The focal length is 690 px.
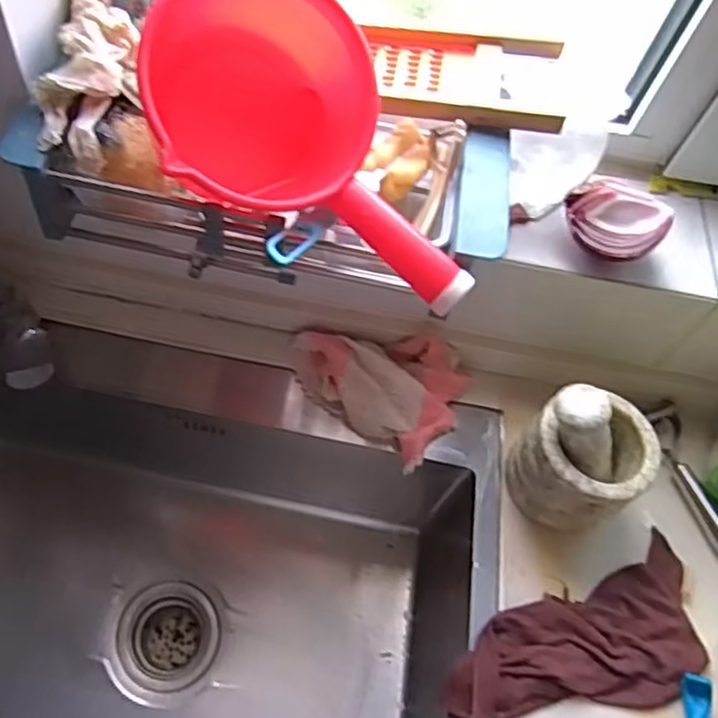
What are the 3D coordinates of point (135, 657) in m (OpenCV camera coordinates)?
(-0.246, 0.324, 0.764)

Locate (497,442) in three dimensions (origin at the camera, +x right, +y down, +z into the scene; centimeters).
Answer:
(14.0, 8.4, 73.6)

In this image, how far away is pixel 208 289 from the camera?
76.9 centimetres

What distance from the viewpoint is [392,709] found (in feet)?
2.542

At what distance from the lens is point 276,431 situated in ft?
3.122

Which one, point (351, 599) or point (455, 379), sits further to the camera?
point (351, 599)

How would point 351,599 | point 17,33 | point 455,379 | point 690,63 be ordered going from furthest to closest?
point 351,599, point 455,379, point 690,63, point 17,33

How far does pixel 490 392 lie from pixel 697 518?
22.3 centimetres

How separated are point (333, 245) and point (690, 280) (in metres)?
0.330

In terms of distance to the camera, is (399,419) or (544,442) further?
(399,419)

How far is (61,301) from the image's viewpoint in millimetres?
741

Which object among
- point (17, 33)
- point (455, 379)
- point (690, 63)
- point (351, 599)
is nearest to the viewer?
point (17, 33)

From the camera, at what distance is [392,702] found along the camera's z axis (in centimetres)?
77.9

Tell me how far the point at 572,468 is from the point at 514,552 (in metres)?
0.121

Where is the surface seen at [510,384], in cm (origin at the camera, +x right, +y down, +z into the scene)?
(16.2, 2.5, 77.9)

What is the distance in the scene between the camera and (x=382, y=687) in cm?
78.5

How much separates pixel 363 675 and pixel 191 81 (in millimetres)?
638

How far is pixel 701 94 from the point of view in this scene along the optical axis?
62.9 centimetres

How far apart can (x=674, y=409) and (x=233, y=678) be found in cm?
53.8

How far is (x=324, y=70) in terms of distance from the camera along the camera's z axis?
0.550 m

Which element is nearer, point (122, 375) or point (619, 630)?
point (619, 630)

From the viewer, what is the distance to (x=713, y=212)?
70.5 centimetres

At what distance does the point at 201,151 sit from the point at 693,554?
0.586 metres
